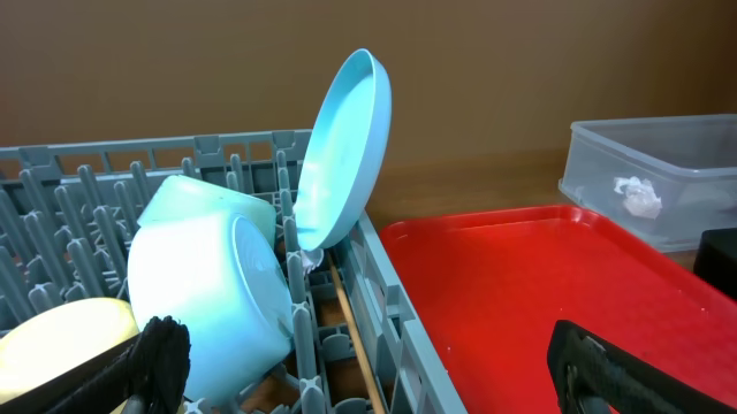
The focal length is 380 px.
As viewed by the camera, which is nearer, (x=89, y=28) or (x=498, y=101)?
(x=89, y=28)

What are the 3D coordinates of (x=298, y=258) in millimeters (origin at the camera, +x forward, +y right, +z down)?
(257, -49, 34)

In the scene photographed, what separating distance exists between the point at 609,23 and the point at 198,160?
2.304 ft

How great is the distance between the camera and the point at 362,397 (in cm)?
26.1

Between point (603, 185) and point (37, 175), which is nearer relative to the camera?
point (37, 175)

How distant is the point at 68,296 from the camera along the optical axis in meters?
0.30

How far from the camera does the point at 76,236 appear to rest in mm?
377

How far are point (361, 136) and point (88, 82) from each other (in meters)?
0.40

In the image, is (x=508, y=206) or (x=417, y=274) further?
(x=508, y=206)

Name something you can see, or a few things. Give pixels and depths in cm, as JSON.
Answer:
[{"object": "wooden chopstick", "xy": [352, 335], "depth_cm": 29.0}]

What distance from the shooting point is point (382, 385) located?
0.864 ft

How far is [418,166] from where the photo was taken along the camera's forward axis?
64.7 cm

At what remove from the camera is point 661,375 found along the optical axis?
65mm

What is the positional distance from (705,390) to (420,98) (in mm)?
496

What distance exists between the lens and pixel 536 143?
2.367 ft

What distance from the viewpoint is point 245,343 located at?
0.19 metres

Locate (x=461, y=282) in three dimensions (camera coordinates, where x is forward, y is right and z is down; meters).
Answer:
(0.376, 0.092, 0.074)

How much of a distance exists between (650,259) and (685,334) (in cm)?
10.2
